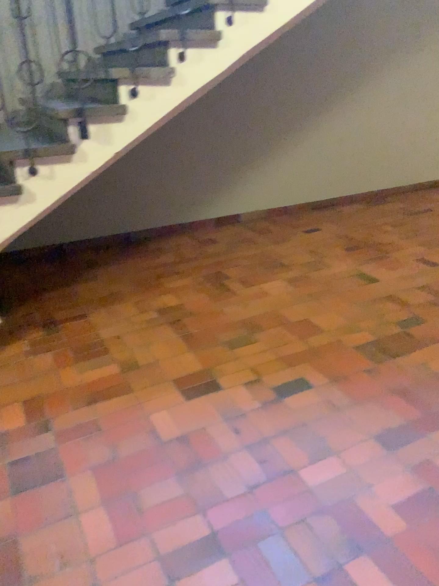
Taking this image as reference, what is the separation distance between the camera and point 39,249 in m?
4.32

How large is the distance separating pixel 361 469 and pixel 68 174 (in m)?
1.97

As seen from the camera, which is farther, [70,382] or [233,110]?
[233,110]

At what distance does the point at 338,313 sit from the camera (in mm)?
3137

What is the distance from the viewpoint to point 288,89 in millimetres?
4723

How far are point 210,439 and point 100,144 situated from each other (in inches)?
62.9

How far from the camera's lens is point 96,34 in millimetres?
3682

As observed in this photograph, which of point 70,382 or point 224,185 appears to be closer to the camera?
point 70,382

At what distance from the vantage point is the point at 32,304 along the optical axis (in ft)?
11.2

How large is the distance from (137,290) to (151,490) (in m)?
1.89

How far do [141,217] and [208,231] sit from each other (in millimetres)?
653

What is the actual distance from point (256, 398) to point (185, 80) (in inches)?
68.4

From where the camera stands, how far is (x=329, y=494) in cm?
181

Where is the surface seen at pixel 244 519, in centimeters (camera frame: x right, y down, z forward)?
(9, 83, 172)

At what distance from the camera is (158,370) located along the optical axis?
2.61 m

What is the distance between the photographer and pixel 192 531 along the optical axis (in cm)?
168

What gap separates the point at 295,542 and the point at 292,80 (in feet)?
13.8

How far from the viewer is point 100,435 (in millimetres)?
2150

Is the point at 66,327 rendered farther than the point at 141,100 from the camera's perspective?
Yes

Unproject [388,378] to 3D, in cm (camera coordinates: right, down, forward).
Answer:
(87, 47, 248)

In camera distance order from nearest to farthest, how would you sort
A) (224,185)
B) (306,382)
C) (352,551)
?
(352,551) < (306,382) < (224,185)

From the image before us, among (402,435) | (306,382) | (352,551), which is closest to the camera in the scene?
(352,551)

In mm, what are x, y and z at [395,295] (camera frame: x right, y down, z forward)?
(1219, 60, 3340)
